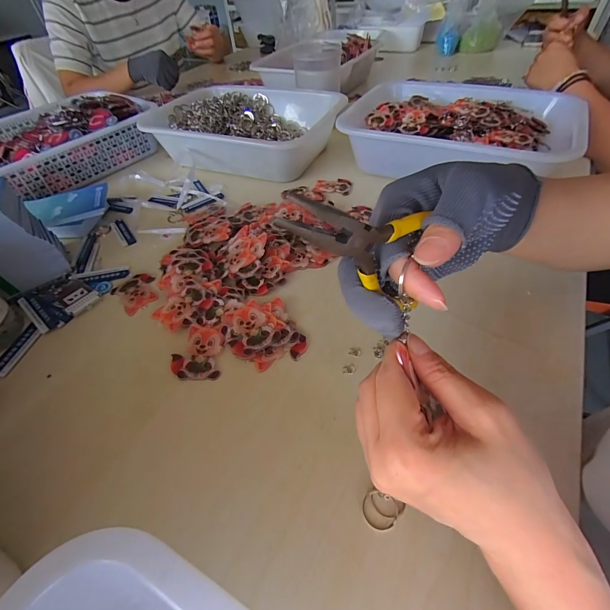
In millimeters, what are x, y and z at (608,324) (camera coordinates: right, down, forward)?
(679, 44, 697)

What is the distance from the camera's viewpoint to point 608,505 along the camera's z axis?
197 millimetres

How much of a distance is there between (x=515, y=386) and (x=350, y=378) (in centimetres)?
14.6

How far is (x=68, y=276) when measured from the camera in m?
0.405

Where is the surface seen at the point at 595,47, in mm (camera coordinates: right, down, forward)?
(624, -552, 670)

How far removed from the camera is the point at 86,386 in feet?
1.002

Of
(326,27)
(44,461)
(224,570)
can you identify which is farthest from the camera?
(326,27)

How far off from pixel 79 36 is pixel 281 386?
1.205 metres

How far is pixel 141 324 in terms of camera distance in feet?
1.144

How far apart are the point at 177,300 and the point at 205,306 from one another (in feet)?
0.121

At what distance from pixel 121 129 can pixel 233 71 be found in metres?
0.676

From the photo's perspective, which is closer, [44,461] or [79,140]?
[44,461]

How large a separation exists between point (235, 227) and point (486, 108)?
0.425m

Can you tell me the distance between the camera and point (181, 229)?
0.457 meters

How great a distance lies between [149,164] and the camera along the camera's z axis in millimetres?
663

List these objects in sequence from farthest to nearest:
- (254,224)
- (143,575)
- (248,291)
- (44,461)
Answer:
(254,224)
(248,291)
(44,461)
(143,575)

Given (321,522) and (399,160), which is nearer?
(321,522)

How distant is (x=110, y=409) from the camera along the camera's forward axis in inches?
11.36

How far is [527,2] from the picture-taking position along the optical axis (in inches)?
35.17

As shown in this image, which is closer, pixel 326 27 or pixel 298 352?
pixel 298 352

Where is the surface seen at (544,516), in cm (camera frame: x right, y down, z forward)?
(10.3, 9.1, 13.5)

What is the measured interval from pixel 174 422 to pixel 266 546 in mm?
125

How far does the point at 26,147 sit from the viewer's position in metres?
0.514
